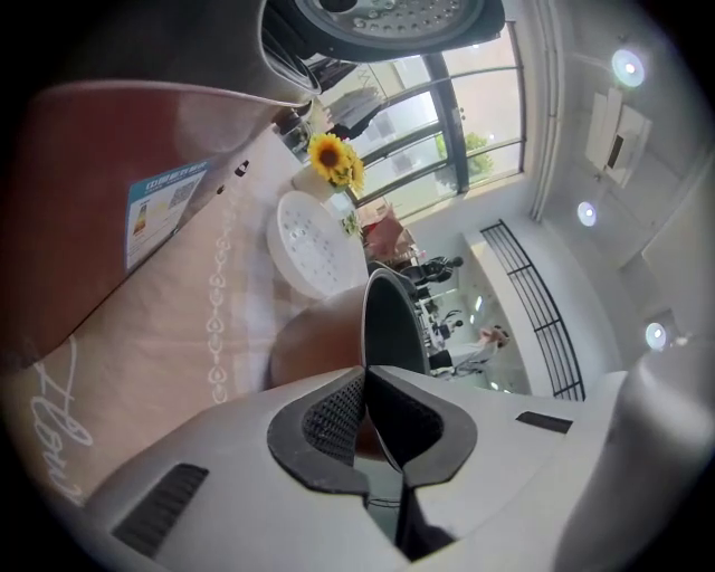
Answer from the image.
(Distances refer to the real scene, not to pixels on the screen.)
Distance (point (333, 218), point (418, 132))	3467 mm
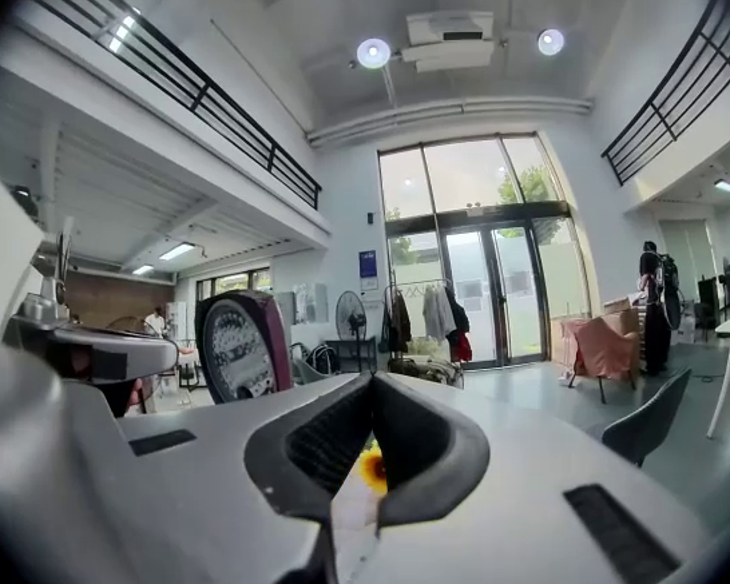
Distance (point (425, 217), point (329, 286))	2087 mm
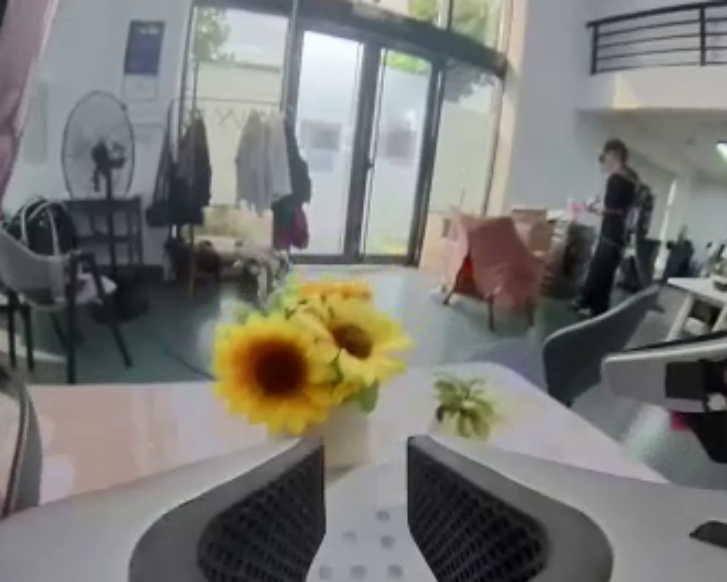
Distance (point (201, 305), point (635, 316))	2413 mm
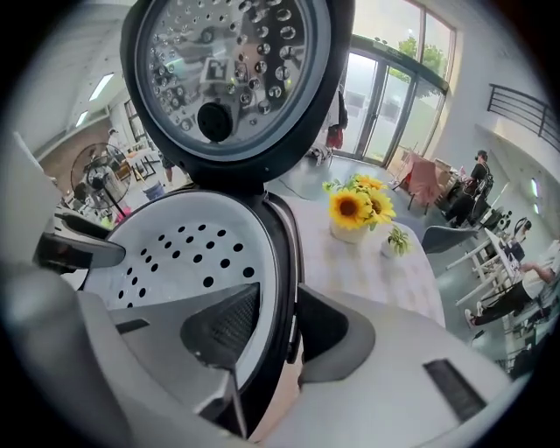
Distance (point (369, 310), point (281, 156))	333 mm
